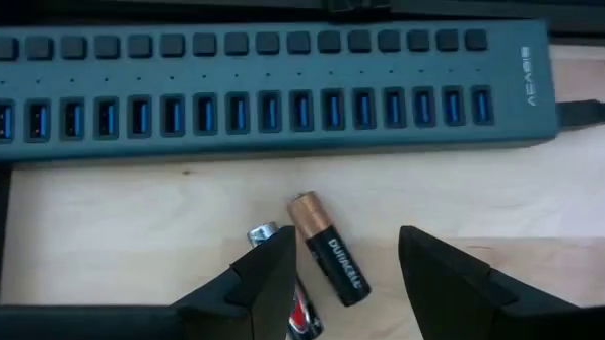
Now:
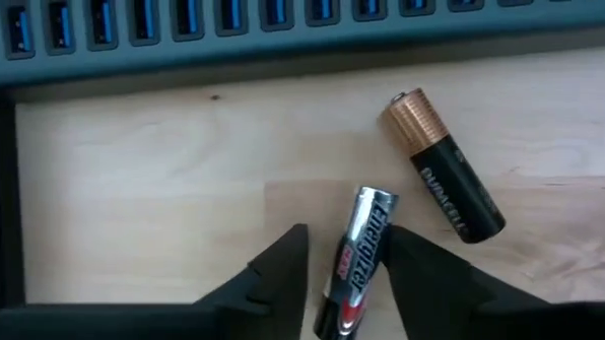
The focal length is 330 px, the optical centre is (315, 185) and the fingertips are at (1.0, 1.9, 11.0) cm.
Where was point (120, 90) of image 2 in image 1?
[109, 164]
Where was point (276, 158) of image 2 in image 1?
[232, 220]
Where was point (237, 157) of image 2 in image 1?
[201, 218]
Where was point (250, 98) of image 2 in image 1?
[213, 174]
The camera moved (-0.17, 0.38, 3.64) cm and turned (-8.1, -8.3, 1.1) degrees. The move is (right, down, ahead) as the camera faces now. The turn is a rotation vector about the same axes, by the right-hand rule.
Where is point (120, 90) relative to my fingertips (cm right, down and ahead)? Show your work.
Same point in image 1: (109, 164)
Lens distortion: small
Corrected for the turn = (109, 164) rotated by (8.1, 8.3, -1.1) degrees = (167, 123)
Parallax in x = 167 - 120 = 47 px
Pixels from centre = 167 - 315 = -148 px
Depth = (focal length * move right - pixels from centre * move ahead) / parallax = (330 * (-0.17) - (-148) * 3.64) / 47 = (-56.1 - (-538.72)) / 47 = 482.62 / 47 = 10.3 cm
Right of the camera = (x - centre x) * depth / focal length = (120 - 315) * 10.3 / 330 = -6.1 cm
Down from the camera = (y - centre y) * depth / focal length = (90 - 185) * 10.3 / 330 = -3.0 cm
From the fingertips = (right, down, depth) - fingertips = (-6.1, -3.0, 10.3) - (1.0, 1.9, 11.0) = (-7.1, -4.9, -0.7) cm
Between the fingers? no
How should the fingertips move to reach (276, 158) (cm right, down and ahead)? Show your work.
Same point in image 1: (232, 220)
Lens distortion: small
Corrected for the turn = (232, 220) rotated by (8.1, 8.3, -1.1) degrees = (282, 174)
Parallax in y = 174 - 158 = 16 px
Pixels from centre = 174 - 185 = -11 px
Depth = (focal length * move down - pixels from centre * move ahead) / parallax = (330 * 0.38 - (-11) * 3.64) / 16 = (125.4 - (-40.04)) / 16 = 165.44 / 16 = 10.3 cm
Right of the camera = (x - centre x) * depth / focal length = (276 - 315) * 10.3 / 330 = -1.2 cm
Down from the camera = (y - centre y) * depth / focal length = (158 - 185) * 10.3 / 330 = -0.8 cm
From the fingertips = (right, down, depth) - fingertips = (-1.2, -0.8, 10.3) - (1.0, 1.9, 11.0) = (-2.2, -2.7, -0.7) cm
Between the fingers? no
